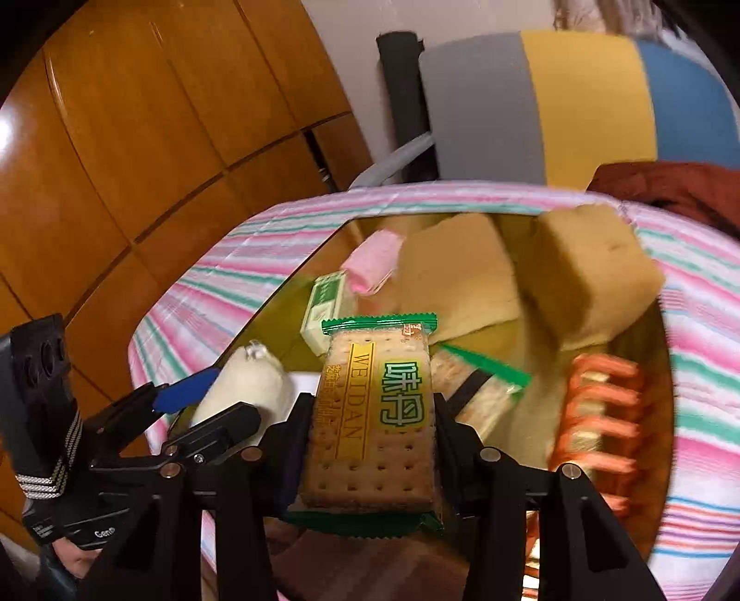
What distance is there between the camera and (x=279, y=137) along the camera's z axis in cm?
85.3

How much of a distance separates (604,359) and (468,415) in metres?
0.082

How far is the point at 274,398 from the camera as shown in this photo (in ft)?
0.484

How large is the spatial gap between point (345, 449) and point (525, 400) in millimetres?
108

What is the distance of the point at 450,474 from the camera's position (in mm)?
76

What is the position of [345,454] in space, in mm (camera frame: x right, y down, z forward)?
(-8, 43, 88)

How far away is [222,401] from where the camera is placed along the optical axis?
0.457 feet

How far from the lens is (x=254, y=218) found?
69.1 centimetres

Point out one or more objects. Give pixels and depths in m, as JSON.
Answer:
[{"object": "sock", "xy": [250, 379], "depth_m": 0.145}, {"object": "biscuit pack", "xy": [370, 463], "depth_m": 0.085}, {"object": "tray", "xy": [278, 323], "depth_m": 0.229}]

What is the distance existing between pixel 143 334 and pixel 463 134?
1.026 metres

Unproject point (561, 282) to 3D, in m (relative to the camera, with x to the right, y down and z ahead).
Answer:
(0.107, -0.023, 0.131)

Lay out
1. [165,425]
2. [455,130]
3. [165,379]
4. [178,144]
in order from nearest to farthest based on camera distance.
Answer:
[165,425], [165,379], [178,144], [455,130]

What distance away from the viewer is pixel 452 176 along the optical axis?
84.4 cm

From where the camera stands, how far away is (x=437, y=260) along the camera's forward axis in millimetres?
175

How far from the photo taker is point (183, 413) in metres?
0.163

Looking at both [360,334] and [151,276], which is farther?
[151,276]

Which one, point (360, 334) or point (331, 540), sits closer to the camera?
point (331, 540)

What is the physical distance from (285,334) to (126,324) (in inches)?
27.50
